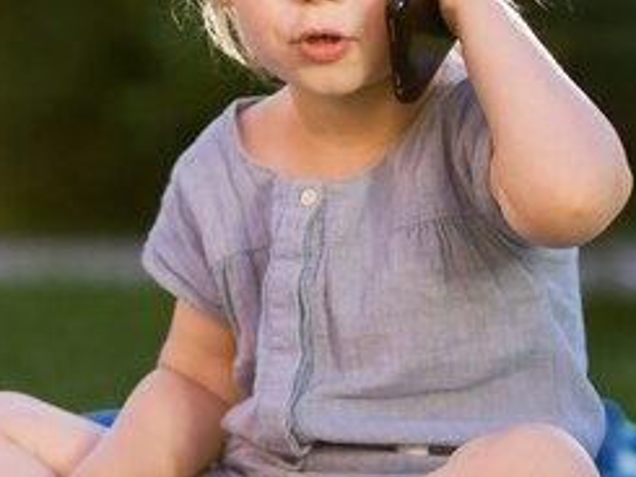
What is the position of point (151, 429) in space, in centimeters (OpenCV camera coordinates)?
(-25, 29, 353)

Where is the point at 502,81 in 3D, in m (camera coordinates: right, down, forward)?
(0.25, -0.21, 3.20)

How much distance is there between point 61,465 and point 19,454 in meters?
0.06

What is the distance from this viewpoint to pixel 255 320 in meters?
3.56

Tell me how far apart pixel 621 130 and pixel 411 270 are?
510 cm

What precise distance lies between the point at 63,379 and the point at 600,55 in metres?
2.52

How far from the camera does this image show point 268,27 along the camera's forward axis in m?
3.31

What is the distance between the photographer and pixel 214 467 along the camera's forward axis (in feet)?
12.0

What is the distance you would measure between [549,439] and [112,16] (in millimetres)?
8795

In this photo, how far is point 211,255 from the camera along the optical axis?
141 inches

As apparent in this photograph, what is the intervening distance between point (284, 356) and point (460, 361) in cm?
26

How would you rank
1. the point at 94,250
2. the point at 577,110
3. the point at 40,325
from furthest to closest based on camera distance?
the point at 94,250 → the point at 40,325 → the point at 577,110

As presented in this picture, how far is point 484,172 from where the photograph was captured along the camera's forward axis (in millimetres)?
3357

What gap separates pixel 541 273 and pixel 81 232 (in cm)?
964

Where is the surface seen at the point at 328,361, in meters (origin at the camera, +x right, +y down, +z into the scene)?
(0.02, 0.18, 3.46)

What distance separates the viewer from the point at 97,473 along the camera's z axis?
3.43 m

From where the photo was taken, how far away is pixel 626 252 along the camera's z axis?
11149 millimetres

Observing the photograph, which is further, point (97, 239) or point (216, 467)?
point (97, 239)

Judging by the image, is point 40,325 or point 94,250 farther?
point 94,250

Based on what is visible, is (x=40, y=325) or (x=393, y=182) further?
(x=40, y=325)

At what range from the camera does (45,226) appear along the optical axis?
1318 cm

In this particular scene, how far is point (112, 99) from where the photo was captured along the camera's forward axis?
38.8 feet

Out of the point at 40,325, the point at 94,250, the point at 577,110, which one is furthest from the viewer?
the point at 94,250
